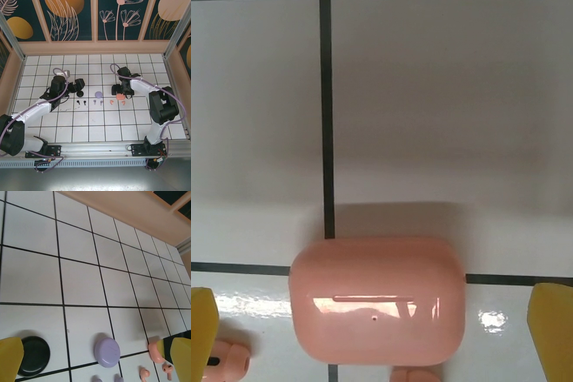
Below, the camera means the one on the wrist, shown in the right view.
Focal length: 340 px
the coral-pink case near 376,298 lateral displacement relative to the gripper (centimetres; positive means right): 0.2
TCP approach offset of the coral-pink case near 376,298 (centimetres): 1.2
